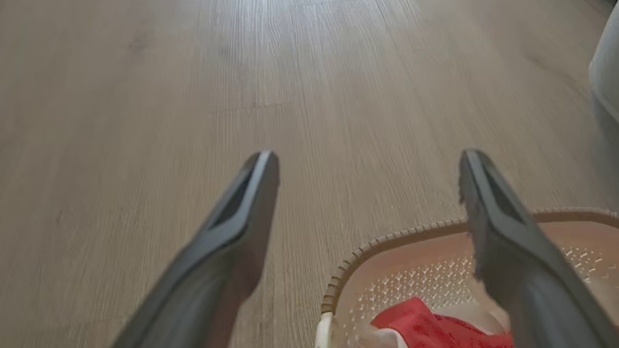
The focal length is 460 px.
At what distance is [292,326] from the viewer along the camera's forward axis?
0.52 meters

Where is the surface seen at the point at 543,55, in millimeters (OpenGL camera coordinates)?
(429, 214, -759)

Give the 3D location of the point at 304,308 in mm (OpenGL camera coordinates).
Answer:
(-3, -146, -525)

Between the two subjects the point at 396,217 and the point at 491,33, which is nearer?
the point at 396,217

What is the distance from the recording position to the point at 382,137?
67.4 centimetres

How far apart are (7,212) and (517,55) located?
0.83 metres

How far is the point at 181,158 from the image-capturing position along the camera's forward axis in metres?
0.69

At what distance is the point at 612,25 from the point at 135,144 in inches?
26.81

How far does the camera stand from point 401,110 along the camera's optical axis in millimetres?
706

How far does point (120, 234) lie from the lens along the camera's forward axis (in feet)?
2.04

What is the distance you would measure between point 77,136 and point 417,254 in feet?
1.92

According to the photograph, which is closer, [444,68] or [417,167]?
[417,167]

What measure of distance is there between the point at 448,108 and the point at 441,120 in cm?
3.0

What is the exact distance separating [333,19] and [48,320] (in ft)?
2.20

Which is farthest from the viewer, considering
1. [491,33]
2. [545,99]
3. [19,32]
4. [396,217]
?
[19,32]

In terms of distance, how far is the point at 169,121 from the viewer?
0.75 metres

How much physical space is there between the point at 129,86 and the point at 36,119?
14.6cm

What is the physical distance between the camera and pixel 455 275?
42.1cm

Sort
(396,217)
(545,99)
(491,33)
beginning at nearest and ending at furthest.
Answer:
(396,217) < (545,99) < (491,33)

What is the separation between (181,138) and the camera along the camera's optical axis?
72.2 centimetres

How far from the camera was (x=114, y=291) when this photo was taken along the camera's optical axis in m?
0.57

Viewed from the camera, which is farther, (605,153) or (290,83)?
(290,83)

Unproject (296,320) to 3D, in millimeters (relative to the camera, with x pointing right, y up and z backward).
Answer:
(-12, -156, -519)
